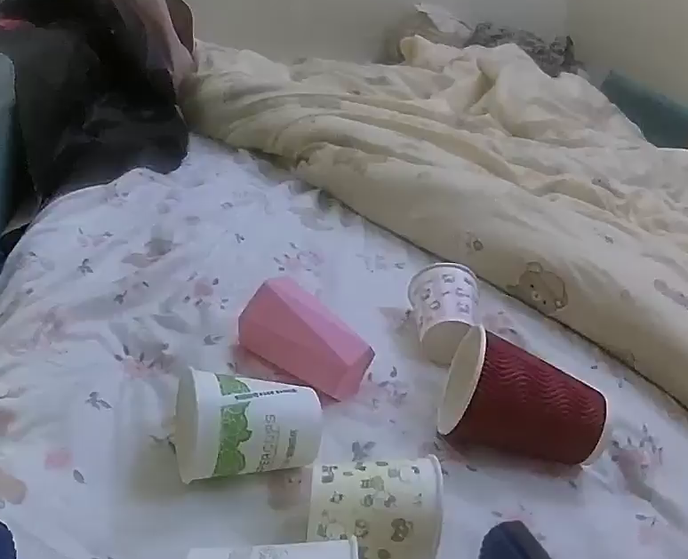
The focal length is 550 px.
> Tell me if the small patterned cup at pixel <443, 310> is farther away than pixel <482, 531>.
Yes
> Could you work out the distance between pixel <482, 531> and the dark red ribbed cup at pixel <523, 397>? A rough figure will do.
100 mm
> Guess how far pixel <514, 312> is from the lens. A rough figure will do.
569 mm
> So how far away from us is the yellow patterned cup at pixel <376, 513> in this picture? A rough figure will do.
271 mm
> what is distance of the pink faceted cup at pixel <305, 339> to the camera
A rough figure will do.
412 mm
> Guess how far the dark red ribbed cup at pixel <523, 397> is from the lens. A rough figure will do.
377 mm
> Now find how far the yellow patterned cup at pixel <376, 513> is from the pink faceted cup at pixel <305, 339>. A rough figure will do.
168 mm
